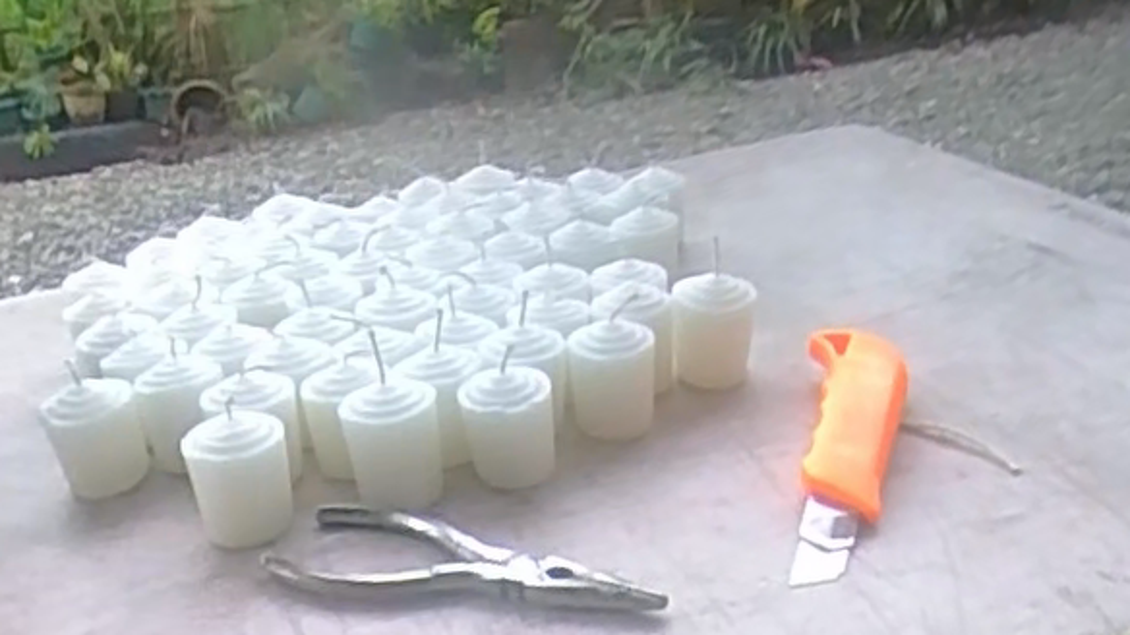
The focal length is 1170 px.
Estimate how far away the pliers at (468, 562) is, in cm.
41.7
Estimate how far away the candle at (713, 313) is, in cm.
55.5
